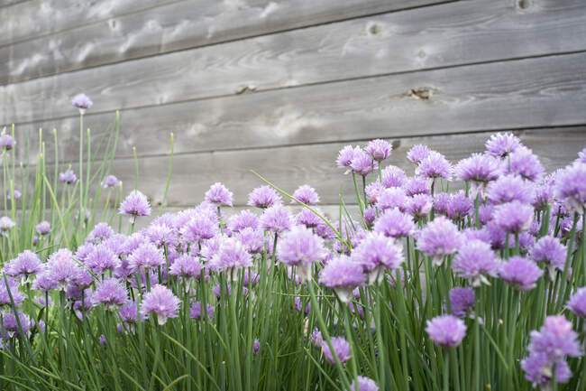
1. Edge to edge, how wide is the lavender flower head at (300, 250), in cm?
3.4 cm
